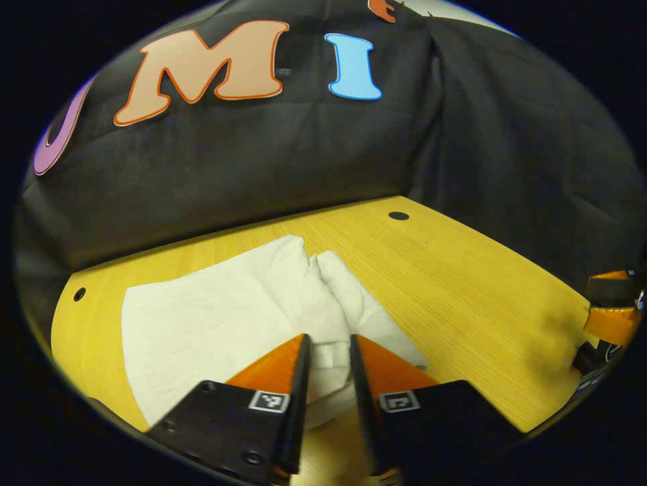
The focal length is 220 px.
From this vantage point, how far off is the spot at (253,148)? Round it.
The z-distance from the camera to the spot at (253,148) is 37 centimetres.
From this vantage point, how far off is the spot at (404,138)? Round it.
The z-distance from the camera to the spot at (404,138) is 53 centimetres.
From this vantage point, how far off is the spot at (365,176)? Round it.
The z-distance from the camera to the spot at (365,176) is 54 centimetres.
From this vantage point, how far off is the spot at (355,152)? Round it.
The z-distance from the camera to the spot at (355,152) is 49 centimetres.
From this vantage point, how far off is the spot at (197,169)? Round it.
The z-distance from the camera to the spot at (197,169) is 34 centimetres.
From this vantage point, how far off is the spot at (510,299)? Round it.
The z-distance from the camera to the spot at (510,299) is 24 centimetres.
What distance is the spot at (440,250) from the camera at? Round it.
The estimated depth of the spot at (440,250) from the camera is 38 centimetres.
